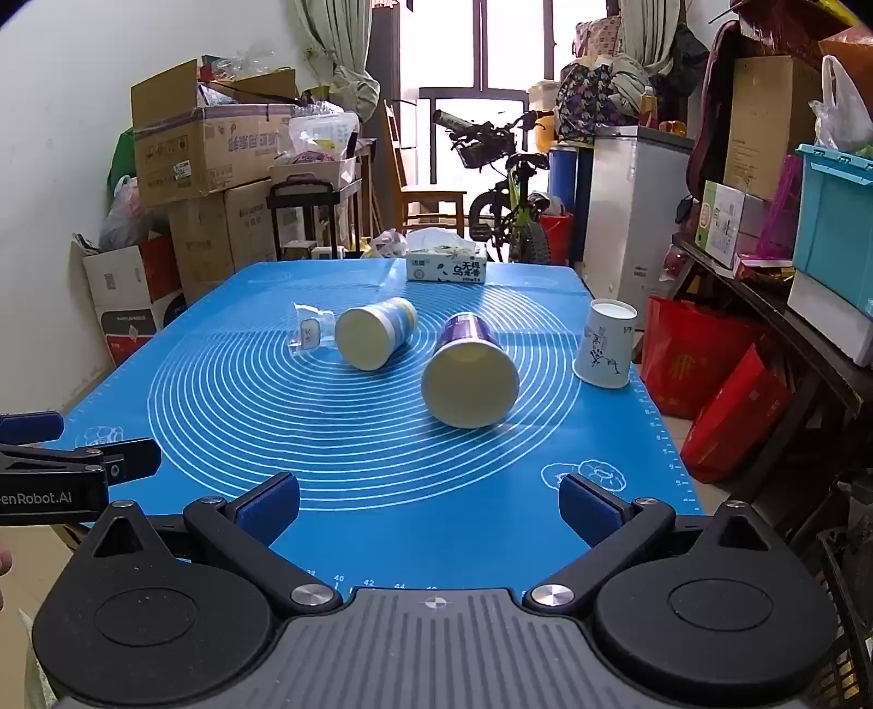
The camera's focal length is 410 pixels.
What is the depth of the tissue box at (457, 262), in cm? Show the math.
True size ≈ 13.1 cm
Opposite edges: (406, 262), (486, 262)
Size in pixels = 486 − 406 = 80 px
Depth = focal length × true size / size in pixels = 410 × 13.1 / 80 = 67.1 cm
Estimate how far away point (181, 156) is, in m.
0.730
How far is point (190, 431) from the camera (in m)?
0.348
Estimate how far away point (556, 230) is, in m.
2.000
